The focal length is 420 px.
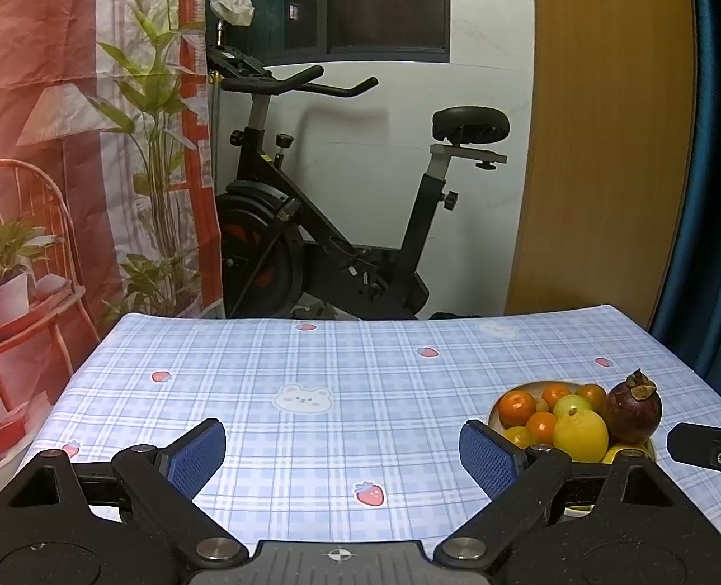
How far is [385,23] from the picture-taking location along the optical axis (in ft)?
4.259

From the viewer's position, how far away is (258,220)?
1293mm

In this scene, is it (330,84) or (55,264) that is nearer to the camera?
(55,264)

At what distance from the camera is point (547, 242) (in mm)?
724

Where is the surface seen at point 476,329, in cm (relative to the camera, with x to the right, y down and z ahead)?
(17.5, 5.5, 61.3)

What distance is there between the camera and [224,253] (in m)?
1.384

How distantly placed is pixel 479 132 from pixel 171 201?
2.724 feet

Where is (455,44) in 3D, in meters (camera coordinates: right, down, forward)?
(0.311, -0.810, 1.164)

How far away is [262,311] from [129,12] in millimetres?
1066

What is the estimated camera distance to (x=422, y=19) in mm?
1239

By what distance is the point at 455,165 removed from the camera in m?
1.326

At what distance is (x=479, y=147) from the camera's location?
116.4 centimetres

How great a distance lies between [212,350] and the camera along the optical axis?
543 millimetres

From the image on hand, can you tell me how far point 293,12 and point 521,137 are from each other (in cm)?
103.6

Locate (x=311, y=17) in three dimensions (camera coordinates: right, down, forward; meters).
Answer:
(-0.182, -1.104, 1.398)

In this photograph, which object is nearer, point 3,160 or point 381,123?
point 3,160

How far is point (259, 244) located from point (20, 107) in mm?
858

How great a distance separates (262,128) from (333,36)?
21.65 inches

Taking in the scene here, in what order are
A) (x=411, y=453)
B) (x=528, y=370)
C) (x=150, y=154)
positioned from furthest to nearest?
1. (x=150, y=154)
2. (x=528, y=370)
3. (x=411, y=453)

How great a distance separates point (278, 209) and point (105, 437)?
3.193ft

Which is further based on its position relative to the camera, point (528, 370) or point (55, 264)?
point (55, 264)

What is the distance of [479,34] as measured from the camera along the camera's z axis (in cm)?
112.5

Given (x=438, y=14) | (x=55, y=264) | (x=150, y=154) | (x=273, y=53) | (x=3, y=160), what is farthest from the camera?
(x=273, y=53)
